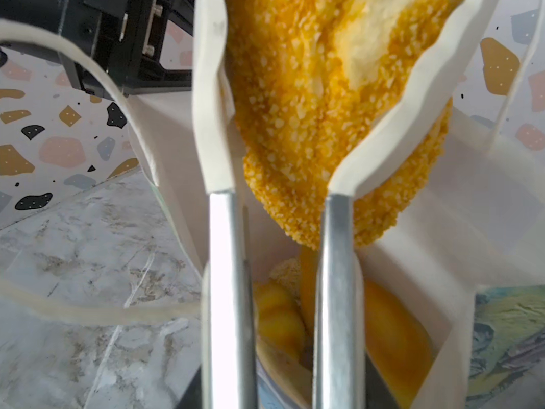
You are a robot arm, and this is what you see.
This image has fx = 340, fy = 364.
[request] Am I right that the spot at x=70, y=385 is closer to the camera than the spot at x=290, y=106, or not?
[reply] Nope
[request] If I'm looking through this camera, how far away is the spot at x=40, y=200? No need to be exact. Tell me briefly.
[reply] Depth: 568 mm.
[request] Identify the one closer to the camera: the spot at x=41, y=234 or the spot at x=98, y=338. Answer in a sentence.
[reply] The spot at x=98, y=338 is closer.
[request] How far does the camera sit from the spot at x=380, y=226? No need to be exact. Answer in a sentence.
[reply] It's roughly 109 mm from the lens.
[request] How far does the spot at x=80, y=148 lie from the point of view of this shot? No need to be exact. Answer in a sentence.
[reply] That's 555 mm.
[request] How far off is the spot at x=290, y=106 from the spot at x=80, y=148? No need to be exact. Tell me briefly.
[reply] Roughly 555 mm in a straight line.
